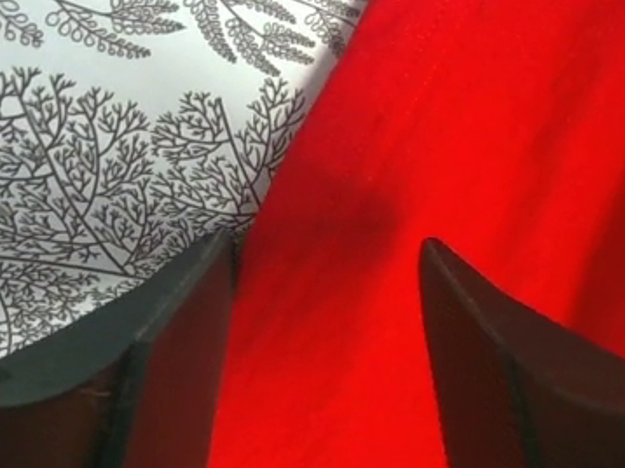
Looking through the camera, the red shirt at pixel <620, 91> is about 16.4 cm away.
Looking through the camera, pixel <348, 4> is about 12.9 cm away.
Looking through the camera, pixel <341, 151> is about 14.5 cm away.
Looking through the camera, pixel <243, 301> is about 16.1 cm away.
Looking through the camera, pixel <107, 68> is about 12.1 cm away.
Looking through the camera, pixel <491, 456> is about 8.3 cm away.
